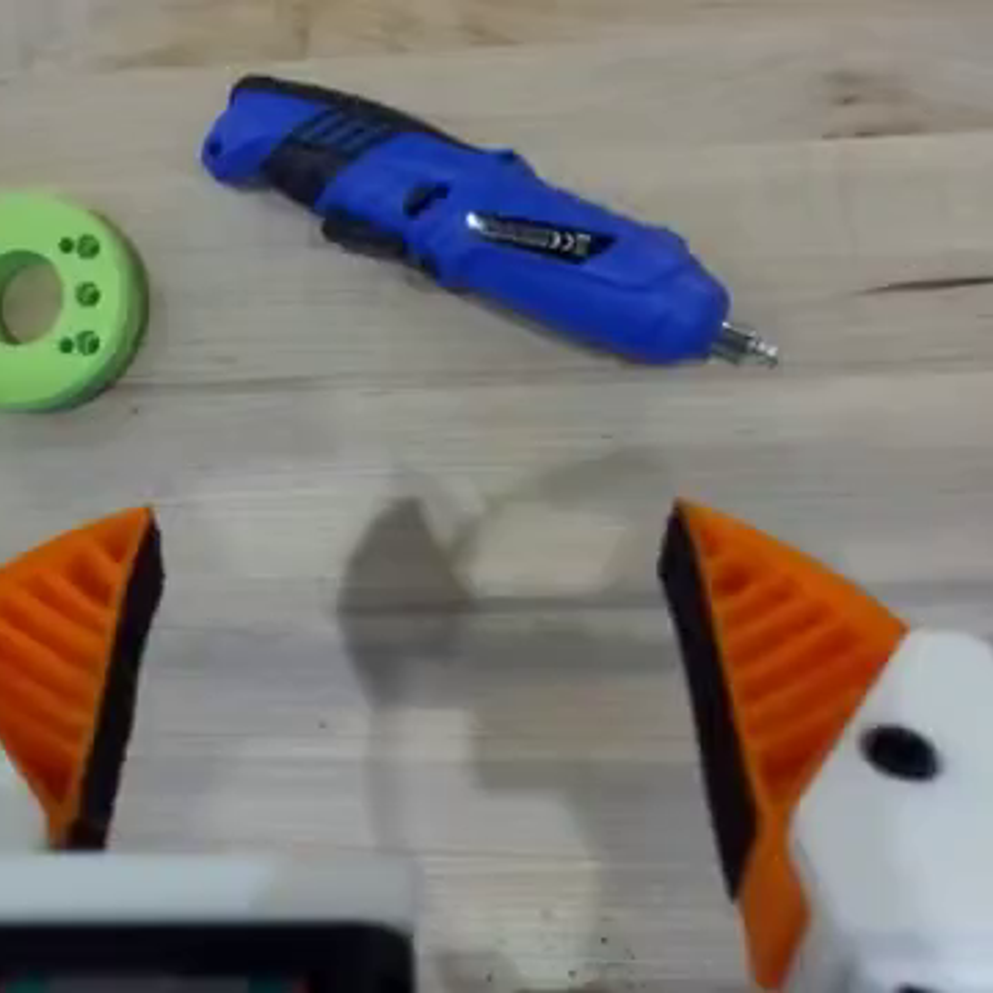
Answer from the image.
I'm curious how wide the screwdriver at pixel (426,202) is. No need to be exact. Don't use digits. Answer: fifty-one millimetres
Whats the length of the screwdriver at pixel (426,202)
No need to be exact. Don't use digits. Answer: two hundred twenty-one millimetres
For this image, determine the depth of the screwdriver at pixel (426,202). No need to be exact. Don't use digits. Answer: three hundred sixty-six millimetres
